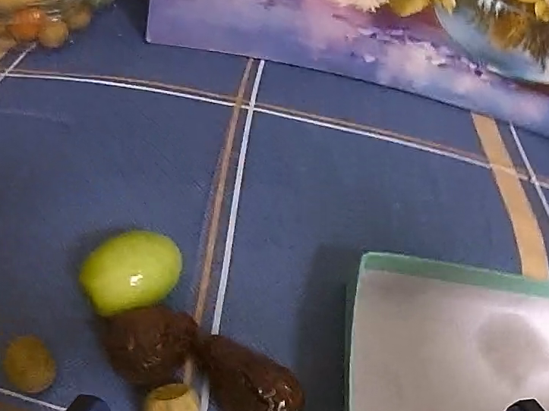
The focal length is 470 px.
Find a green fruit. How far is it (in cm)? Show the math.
Position in the image: (132, 271)
Edge pixels: (120, 234), (141, 307)
Span in the image = sqrt((141 - 120)**2 + (307 - 234)**2) = 76 px
Actual span ~ 3.5 cm
Distance from the camera = focal length * actual span / span in the image = 470 * 3.5 / 76 = 21.6 cm
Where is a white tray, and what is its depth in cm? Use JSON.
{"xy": [448, 343], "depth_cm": 25.3}
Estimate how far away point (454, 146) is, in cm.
35.1
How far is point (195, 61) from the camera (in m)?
0.338
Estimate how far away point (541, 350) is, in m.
0.264
